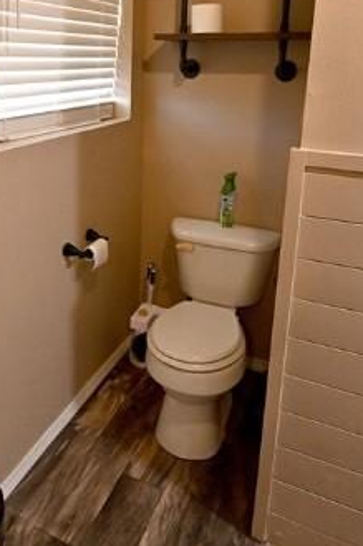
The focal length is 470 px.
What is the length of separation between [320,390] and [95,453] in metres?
0.89

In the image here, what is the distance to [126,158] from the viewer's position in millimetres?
2035

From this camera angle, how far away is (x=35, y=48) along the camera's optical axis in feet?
4.43

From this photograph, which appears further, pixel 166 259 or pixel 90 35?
pixel 166 259

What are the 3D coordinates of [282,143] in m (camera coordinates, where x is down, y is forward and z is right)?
(-0.56, 1.99, 0.41)

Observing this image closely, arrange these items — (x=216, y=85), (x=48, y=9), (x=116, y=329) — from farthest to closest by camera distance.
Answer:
1. (x=116, y=329)
2. (x=216, y=85)
3. (x=48, y=9)

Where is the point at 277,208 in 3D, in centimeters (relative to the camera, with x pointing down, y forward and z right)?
(-30, 209, 40)

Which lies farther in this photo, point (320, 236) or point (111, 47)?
point (111, 47)

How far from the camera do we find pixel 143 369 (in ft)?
7.82

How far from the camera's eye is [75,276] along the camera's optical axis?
1.83 meters

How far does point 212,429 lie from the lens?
6.32ft

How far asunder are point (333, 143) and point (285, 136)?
801mm

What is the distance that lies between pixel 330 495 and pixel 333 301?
0.57 metres

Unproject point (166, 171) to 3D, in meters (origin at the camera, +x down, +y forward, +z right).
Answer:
(-0.49, 2.20, -0.08)

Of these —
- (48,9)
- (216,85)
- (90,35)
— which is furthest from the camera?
(216,85)

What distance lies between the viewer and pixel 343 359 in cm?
141

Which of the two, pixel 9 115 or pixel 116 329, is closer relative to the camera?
pixel 9 115

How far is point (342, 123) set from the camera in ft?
3.91

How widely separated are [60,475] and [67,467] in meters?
0.04

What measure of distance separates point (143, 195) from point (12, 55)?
3.62 ft

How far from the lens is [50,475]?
180 cm

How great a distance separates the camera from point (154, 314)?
2252 mm

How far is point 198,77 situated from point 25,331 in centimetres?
126
